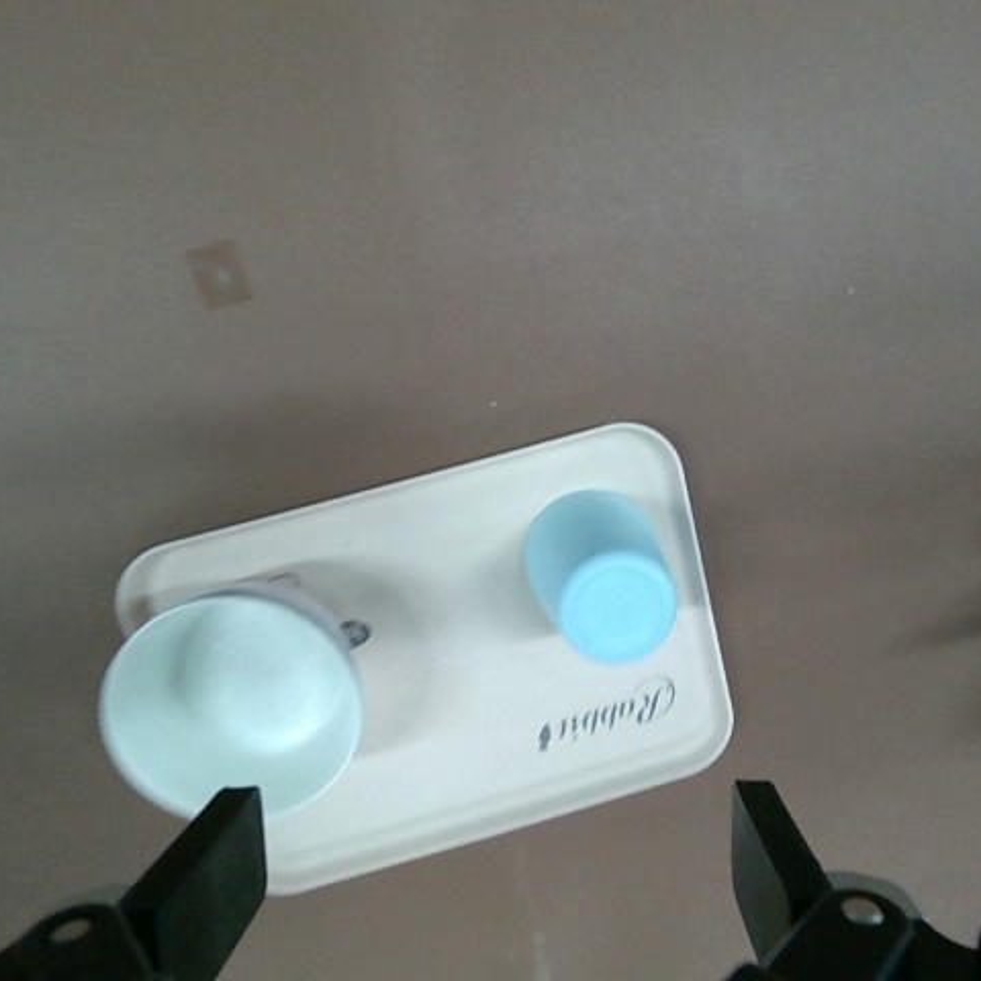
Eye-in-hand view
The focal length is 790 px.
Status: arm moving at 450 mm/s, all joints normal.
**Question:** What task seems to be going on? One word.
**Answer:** Tidying

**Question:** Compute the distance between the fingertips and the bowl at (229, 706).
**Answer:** about 30.6 cm

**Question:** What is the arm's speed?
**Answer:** The arm is moving at 450 mm/s.

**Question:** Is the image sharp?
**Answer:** No, the image looks slightly soft and grainy.

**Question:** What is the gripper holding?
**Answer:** The gripper doesn't appear to be holding anything.

